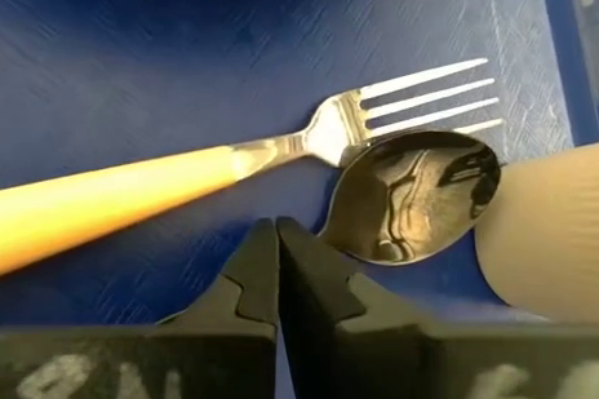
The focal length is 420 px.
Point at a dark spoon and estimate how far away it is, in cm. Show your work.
Position in the image: (412, 194)
Endpoints: (383, 263), (441, 132)
Size in pixels = sqrt((441 - 383)^2 + (263 - 132)^2) = 143 px
Actual size ≈ 4.4 cm
Distance = focal length * actual size / size in pixels = 420 * 4.4 / 143 = 12.9 cm
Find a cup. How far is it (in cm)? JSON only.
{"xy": [572, 221], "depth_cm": 11.9}
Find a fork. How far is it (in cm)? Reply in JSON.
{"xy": [83, 205], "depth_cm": 8.6}
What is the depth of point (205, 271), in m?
0.107
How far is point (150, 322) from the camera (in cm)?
10.1
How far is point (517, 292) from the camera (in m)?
0.137
